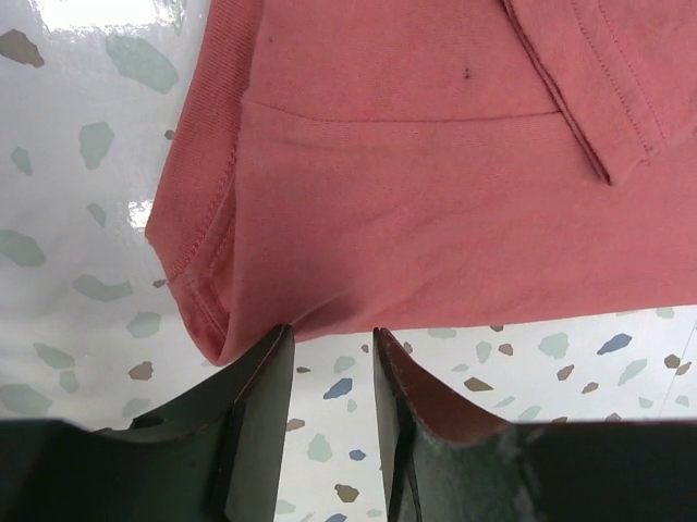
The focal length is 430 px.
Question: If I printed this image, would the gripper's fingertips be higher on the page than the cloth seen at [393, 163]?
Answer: No.

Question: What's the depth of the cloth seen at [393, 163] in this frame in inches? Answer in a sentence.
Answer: The depth is 5.8 inches.

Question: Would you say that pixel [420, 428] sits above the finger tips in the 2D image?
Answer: No.

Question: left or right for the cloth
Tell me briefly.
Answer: Hmm, right.

